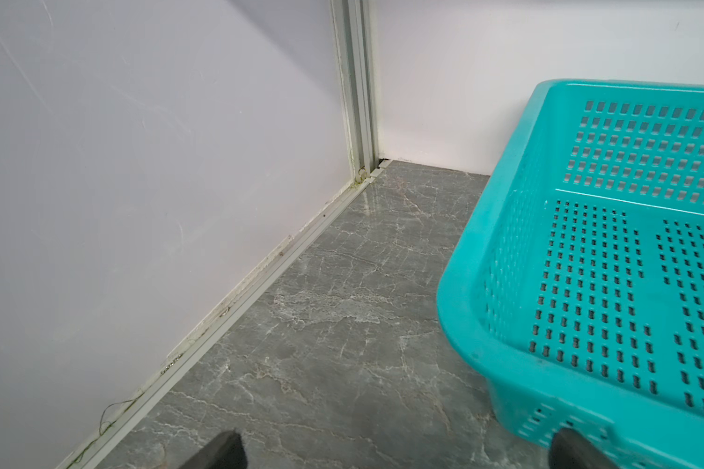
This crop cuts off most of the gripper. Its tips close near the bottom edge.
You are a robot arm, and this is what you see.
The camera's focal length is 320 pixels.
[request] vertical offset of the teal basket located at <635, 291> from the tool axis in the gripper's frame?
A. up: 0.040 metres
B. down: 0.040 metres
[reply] B.
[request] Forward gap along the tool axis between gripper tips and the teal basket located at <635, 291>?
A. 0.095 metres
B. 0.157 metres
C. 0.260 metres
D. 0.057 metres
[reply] B.
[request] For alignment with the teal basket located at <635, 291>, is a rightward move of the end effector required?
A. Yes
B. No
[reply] A.
